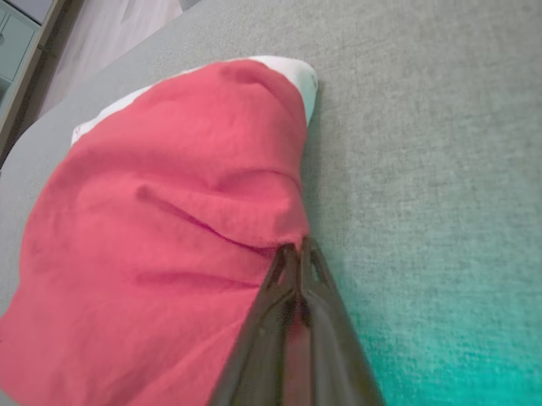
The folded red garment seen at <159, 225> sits 11.0 cm from the camera.
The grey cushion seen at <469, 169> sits 8.7 cm from the camera.
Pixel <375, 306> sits 9.0 cm from the camera.
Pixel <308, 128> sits 12.8 cm from the camera.
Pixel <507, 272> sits 7.3 cm from the camera.
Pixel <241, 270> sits 10.0 cm from the camera.
